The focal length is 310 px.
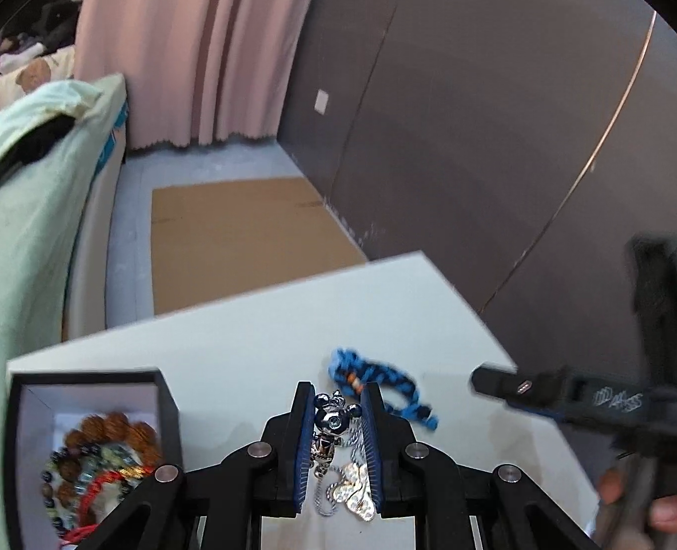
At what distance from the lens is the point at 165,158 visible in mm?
1239

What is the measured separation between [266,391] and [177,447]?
75 millimetres

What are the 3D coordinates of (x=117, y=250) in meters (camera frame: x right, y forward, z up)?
(-0.696, 0.789, 0.099)

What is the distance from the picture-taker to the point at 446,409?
21.9 centimetres

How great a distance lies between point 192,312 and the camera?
223 mm

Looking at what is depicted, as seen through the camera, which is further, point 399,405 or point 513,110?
point 513,110

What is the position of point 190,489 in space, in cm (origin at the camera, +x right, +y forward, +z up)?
(-3.9, 5.8, -5.4)

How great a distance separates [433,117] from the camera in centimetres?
70.5

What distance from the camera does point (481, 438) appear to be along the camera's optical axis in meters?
0.21

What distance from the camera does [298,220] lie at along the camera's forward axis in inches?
43.58

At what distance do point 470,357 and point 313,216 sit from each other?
958 mm

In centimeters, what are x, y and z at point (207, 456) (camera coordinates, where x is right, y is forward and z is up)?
(-8.1, 15.2, -10.9)

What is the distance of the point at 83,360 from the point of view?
6.41 inches

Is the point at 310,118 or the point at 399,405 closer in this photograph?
the point at 399,405

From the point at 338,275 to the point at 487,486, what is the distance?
244 mm

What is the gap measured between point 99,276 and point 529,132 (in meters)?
0.96

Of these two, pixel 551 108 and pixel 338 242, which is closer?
pixel 551 108

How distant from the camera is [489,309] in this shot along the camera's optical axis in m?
0.65

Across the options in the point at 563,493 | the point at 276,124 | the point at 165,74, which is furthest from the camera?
the point at 276,124

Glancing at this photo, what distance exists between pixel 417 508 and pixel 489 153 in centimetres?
70.3

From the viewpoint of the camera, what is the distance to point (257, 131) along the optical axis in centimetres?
144.0

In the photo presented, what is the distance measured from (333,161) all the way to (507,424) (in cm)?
110.3

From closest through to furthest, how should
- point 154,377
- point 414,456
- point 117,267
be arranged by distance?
point 414,456 < point 154,377 < point 117,267
